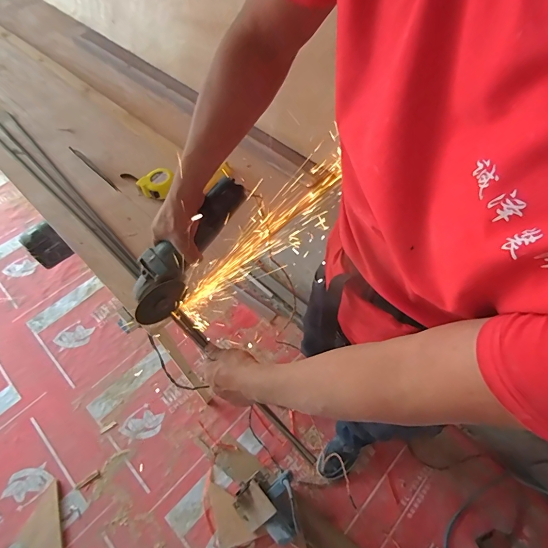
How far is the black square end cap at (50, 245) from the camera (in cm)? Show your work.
Edge pixels: (30, 229), (60, 262)
Real size: about 10.9 cm
Apparent size = sqrt((60 - 30)^2 + (262 - 229)^2) = 45 px
Focal length: about 350 px
Distance from the camera = focal length * real size / apparent size = 350 * 10.9 / 45 = 84.8 cm
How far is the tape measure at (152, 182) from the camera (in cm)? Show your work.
Edge pixels: (135, 182), (172, 182)
Real size: about 8.1 cm
Apparent size = 172 - 135 = 37 px
Distance from the camera = focal length * real size / apparent size = 350 * 8.1 / 37 = 76.6 cm
